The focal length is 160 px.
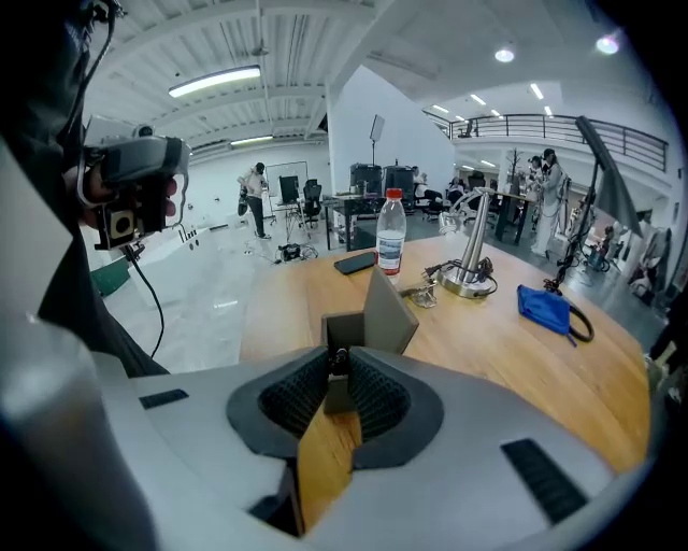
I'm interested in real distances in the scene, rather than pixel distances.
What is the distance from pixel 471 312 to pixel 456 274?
12.6 centimetres

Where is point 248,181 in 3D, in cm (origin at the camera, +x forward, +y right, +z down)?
(290.4, -197.2, -193.0)

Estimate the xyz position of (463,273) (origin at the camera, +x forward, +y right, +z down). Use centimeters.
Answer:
(36.9, 32.0, 0.4)

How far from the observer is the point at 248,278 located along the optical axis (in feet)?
7.455

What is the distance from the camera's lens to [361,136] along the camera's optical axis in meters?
2.490

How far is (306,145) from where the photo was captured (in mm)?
4093

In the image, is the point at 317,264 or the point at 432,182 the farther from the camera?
the point at 432,182

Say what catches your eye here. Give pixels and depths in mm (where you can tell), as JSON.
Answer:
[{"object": "marker", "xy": [338, 357]}, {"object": "pen holder", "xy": [371, 316], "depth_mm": 166}]

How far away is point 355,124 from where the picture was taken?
7.694ft

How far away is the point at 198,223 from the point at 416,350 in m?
6.310

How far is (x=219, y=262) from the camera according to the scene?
282.3 centimetres

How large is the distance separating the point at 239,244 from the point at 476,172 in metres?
5.403

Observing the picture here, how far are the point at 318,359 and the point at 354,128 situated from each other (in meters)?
3.521

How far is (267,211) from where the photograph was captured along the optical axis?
14.711 ft

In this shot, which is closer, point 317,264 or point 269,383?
point 269,383

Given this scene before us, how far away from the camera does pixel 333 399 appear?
15.1cm

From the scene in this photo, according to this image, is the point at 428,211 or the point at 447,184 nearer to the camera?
the point at 428,211

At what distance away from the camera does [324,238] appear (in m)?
3.164
